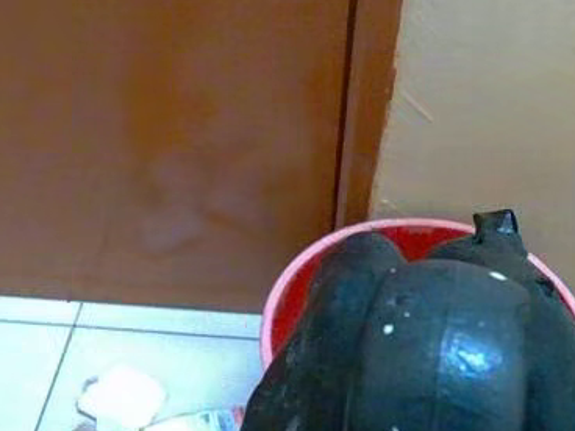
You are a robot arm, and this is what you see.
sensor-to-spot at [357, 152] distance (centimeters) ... 62.4
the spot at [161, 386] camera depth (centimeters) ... 82.6
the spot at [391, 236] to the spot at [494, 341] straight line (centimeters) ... 59.1
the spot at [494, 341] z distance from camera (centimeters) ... 5.9
